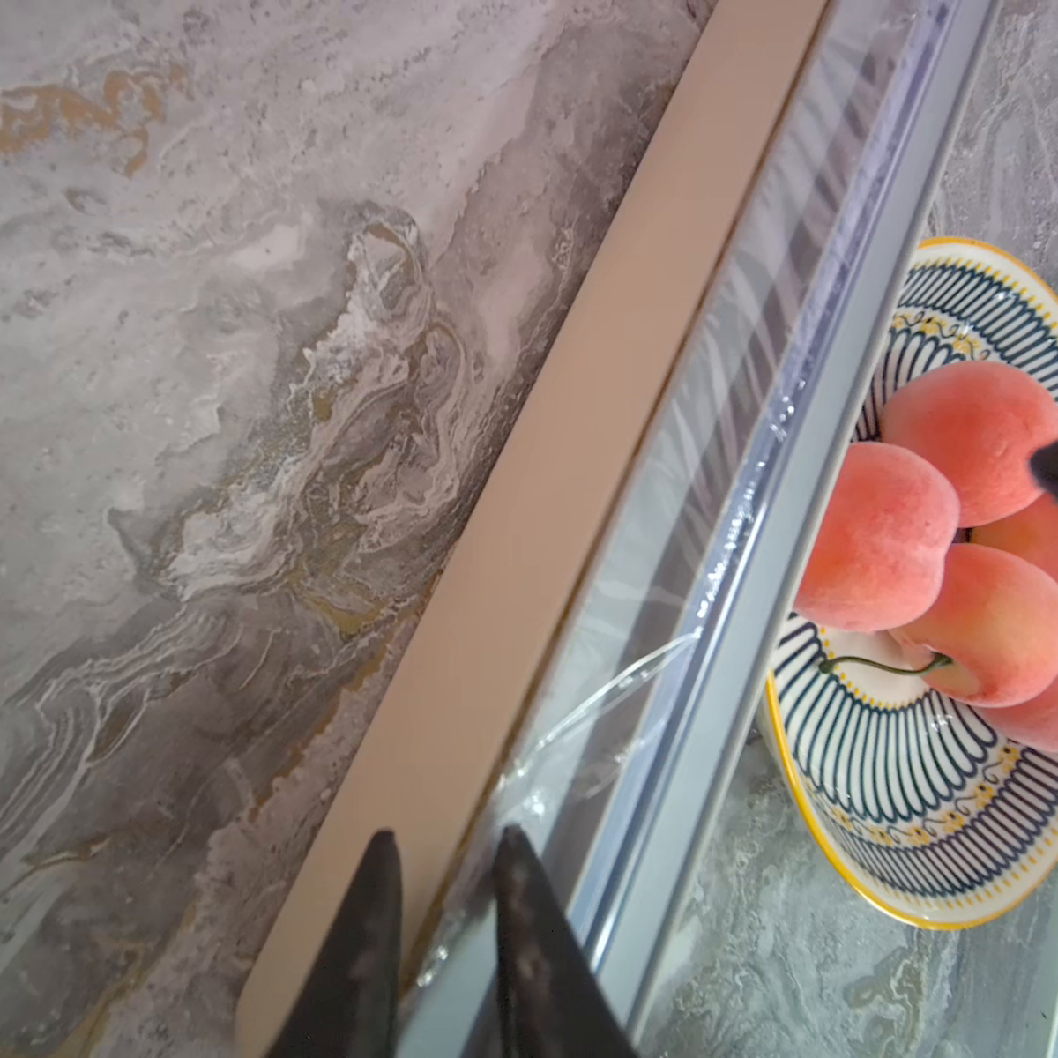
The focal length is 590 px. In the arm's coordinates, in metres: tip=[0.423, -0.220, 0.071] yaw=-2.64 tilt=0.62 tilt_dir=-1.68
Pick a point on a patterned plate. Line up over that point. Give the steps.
Patterned plate: at (941, 809)
Spot straight below the gripper: (450, 855)
Offset right in the image ≈ 0.215 m
Offset up in the image ≈ -0.047 m, ignoring height (the point only appears above the landing spot because of the viewpoint)
Image right, in the arm's axes = (cos(yaw), sin(yaw)) = (cos(-2.64), sin(-2.64)) = (-0.877, -0.481)
Image up, in the arm's axes = (-sin(yaw), cos(yaw)) = (0.481, -0.877)
Move = offset right × image right + offset up × image up = 0.215 × (-0.877, -0.481) + (-0.047) × (0.481, -0.877) = (-0.211, -0.062) m
Target = tip + move = (0.423, -0.220) + (-0.211, -0.062) = (0.212, -0.282) m
Length of the move = √((-0.211)² + (-0.062)²) = 0.220 m
Already lined up (within 0.02 m)? 0.220 ≥ 0.02, so no
